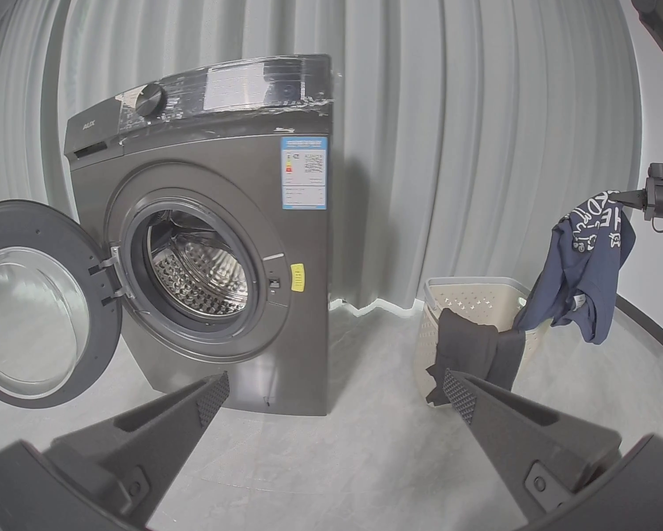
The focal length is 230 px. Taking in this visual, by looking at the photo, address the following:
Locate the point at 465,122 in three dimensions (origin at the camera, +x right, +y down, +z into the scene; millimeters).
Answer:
(548, -582, 754)

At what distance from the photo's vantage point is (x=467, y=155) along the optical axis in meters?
0.801

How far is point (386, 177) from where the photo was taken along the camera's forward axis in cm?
89.2

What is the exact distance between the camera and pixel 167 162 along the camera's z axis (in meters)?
0.323

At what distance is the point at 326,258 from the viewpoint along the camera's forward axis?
1.280 ft

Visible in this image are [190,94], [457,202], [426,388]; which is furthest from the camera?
[457,202]

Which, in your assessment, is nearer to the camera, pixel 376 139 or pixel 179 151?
pixel 179 151

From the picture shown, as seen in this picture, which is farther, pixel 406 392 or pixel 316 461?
pixel 406 392

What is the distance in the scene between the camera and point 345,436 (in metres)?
0.561

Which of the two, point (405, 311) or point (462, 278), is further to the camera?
point (405, 311)

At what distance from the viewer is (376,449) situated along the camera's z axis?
1.707 feet

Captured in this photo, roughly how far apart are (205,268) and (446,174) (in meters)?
1.020

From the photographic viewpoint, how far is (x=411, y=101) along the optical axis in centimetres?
76.4

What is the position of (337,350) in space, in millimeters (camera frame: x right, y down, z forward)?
(22, 339, 888)

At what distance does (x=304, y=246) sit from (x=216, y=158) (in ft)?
0.664

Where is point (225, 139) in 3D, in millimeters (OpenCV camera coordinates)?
(-162, -193, 305)

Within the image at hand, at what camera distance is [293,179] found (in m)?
0.334

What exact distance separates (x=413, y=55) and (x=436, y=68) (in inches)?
4.55

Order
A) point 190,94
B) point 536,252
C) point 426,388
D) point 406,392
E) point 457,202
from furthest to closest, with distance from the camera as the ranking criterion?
point 536,252, point 457,202, point 406,392, point 426,388, point 190,94

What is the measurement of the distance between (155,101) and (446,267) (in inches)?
45.54

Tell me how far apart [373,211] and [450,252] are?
0.415 m

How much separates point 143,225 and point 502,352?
88.1 cm

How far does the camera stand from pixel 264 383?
0.533 m
